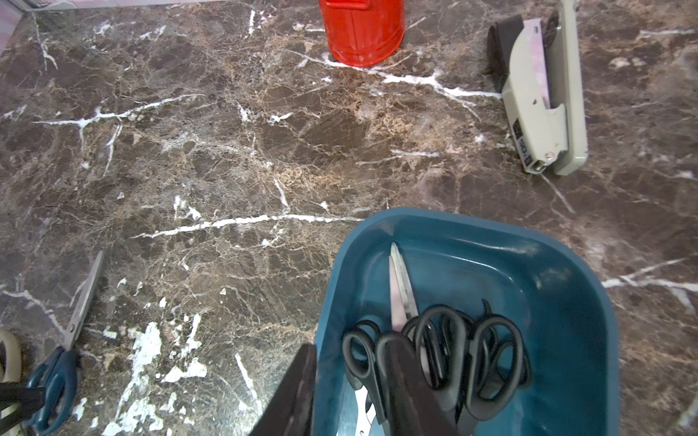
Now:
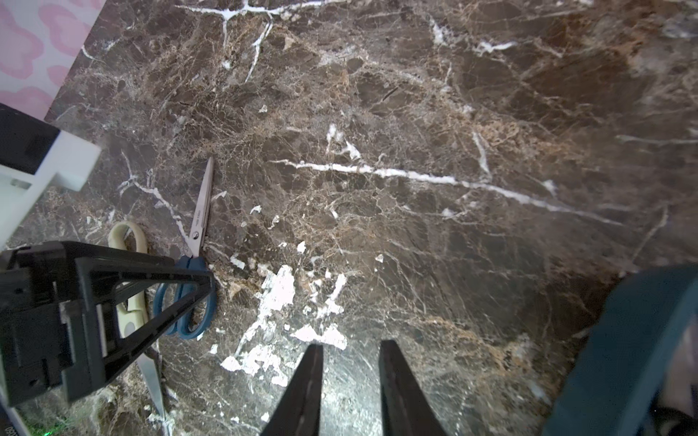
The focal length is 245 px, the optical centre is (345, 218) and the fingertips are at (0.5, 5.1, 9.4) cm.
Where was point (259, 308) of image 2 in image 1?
[133, 367]
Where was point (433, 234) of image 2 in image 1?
[257, 261]
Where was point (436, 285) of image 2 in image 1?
[264, 299]
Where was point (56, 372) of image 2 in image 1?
out of view
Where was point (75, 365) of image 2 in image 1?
out of view
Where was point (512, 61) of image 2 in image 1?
[292, 125]
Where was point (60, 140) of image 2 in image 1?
out of view
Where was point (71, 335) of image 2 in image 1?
out of view
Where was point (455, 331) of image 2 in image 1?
[281, 329]
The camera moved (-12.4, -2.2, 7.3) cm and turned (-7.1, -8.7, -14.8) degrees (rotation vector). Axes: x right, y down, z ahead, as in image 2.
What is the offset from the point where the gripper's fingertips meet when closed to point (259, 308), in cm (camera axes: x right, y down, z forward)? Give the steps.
In image 1: (133, 367)
Lens distortion: small
Corrected for the turn = (133, 367) rotated by (7.1, 8.7, 14.8) degrees = (177, 271)
Parallax in x = 177 - 259 = -82 px
Pixels from centre = 177 - 345 = -168 px
Depth = (focal length * move right - pixels from centre * move ahead) / parallax = (245 * (-12.4) - (-168) * 7.3) / (-82) = (-3038 - (-1226.4)) / (-82) = -1811.6 / (-82) = 22.1 cm
Right of the camera ~ -7.8 cm
Down from the camera ~ 7.5 cm
From the fingertips = (right, down, depth) - fingertips = (-7.8, 7.5, 22.1) - (0.5, 5.1, 9.4) = (-8.3, 2.4, 12.7) cm
Between the fingers? no
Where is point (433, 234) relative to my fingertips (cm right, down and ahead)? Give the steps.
In image 1: (257, 261)
Lens distortion: small
Corrected for the turn = (257, 261) rotated by (7.1, 8.7, 14.8) degrees = (294, 211)
Parallax in x = 294 - 433 = -139 px
Pixels from centre = 294 - 345 = -51 px
Depth = (focal length * move right - pixels from centre * move ahead) / parallax = (245 * (-12.4) - (-51) * 7.3) / (-139) = (-3038 - (-372.3)) / (-139) = -2665.7 / (-139) = 19.2 cm
Right of the camera = (x - centre x) * depth / focal length = (433 - 345) * 19.2 / 245 = 6.9 cm
Down from the camera = (y - centre y) * depth / focal length = (234 - 218) * 19.2 / 245 = 1.3 cm
From the fingertips = (right, down, depth) - fingertips = (6.9, 1.3, 19.2) - (0.5, 5.1, 9.4) = (6.4, -3.8, 9.8) cm
Between the fingers? no
